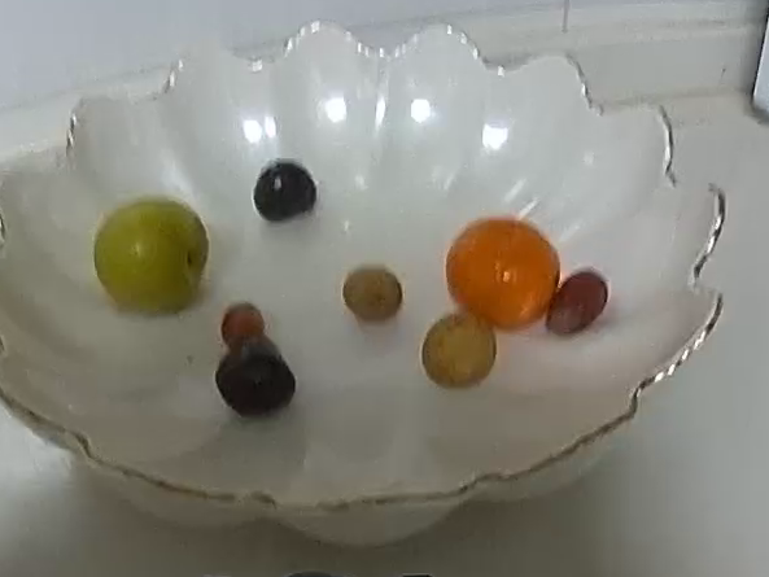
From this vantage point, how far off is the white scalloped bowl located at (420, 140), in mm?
376 millimetres

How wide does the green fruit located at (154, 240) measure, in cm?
4.7 centimetres

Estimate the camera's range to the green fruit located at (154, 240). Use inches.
12.2 inches

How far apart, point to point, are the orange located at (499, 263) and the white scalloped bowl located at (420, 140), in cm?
11.2 centimetres

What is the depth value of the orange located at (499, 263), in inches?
11.5 inches

